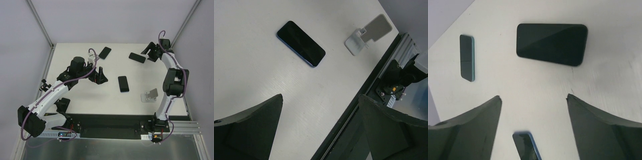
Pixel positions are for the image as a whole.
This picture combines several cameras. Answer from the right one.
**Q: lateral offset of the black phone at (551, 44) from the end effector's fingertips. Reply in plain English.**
The arm's lateral step to align the jaws with the black phone at (551, 44) is 33 mm to the right.

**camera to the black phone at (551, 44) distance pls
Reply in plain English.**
The distance between the lens and the black phone at (551, 44) is 249 mm.

